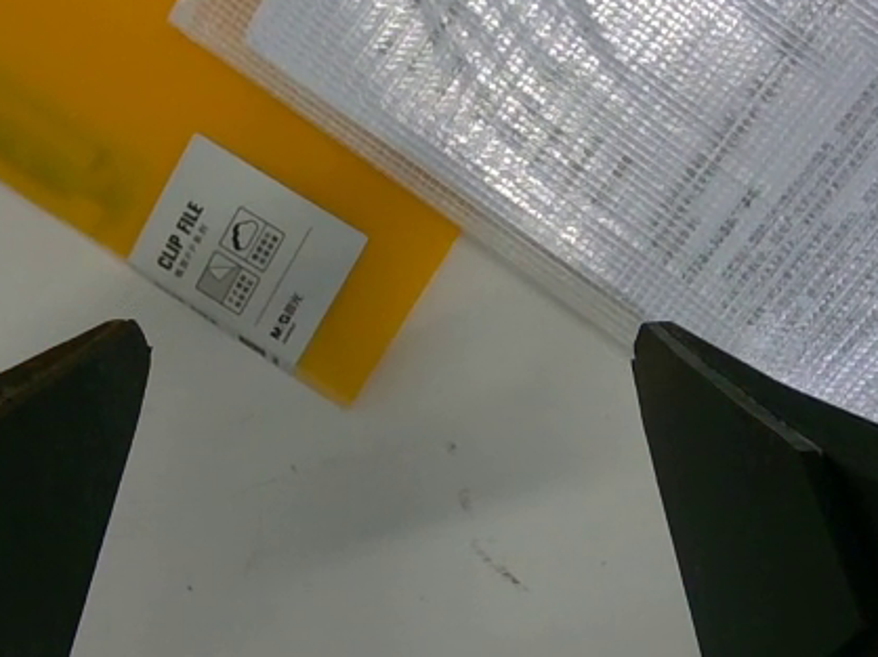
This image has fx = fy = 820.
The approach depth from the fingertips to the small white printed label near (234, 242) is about 10.0 cm.
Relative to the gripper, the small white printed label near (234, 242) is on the left.
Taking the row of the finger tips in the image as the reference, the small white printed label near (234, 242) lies above it.
